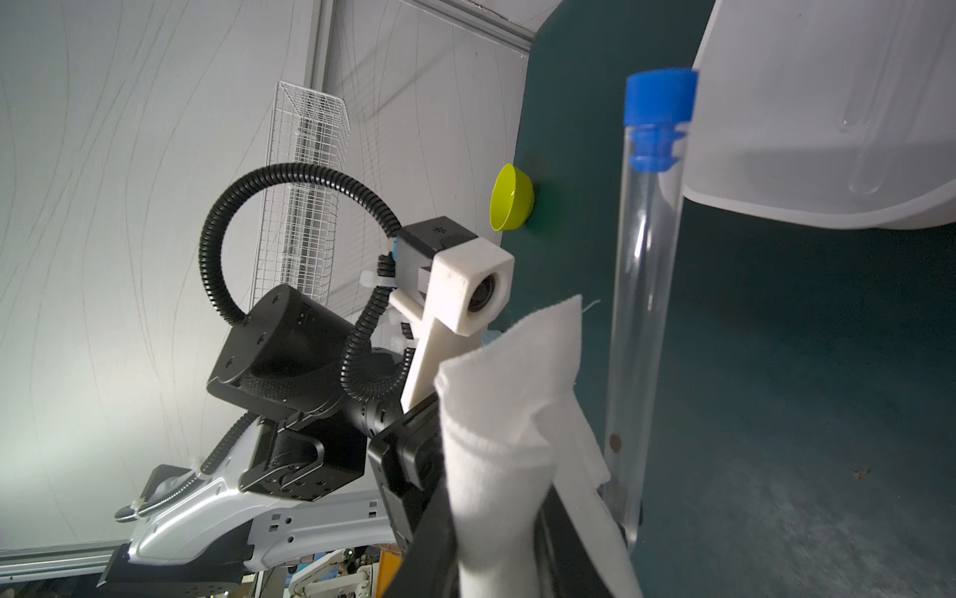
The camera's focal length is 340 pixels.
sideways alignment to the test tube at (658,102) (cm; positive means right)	3.4
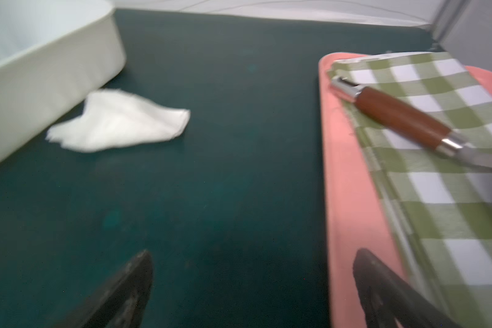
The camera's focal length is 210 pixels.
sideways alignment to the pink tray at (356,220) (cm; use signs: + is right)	7.8
